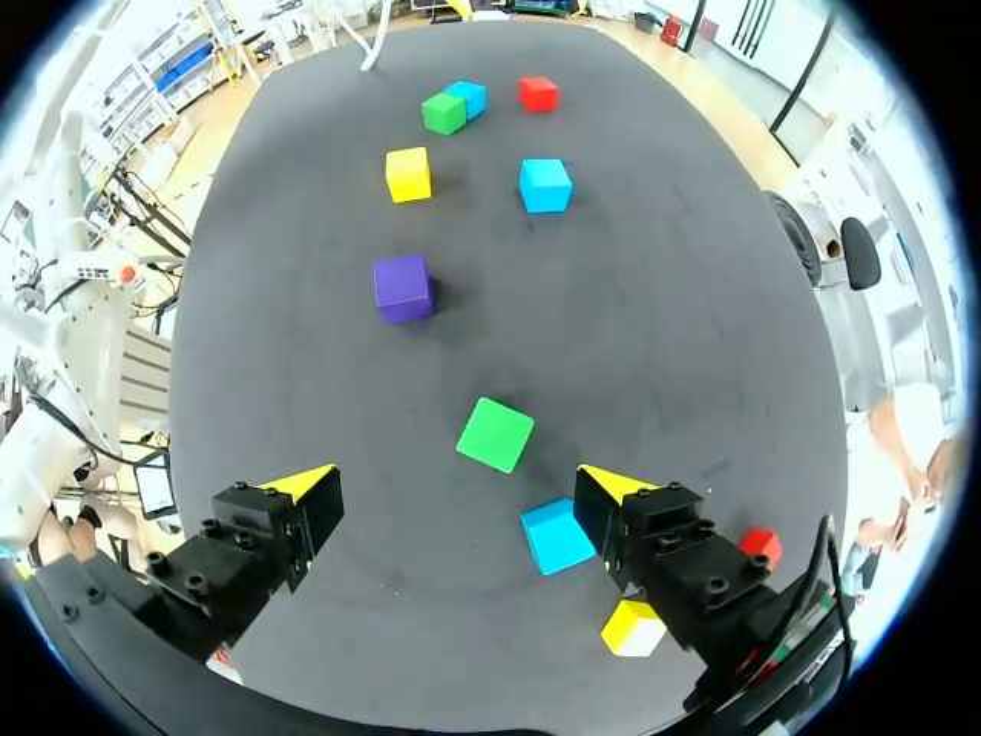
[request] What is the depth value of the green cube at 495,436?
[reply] Looks like 15.4 centimeters.
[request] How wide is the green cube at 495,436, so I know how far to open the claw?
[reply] 2.9 centimeters wide.
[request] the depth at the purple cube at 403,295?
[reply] The depth is 17.6 centimeters.
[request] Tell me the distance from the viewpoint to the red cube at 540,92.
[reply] Roughly 23.9 centimeters.
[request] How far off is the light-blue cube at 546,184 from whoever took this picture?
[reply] That's 19.7 centimeters.
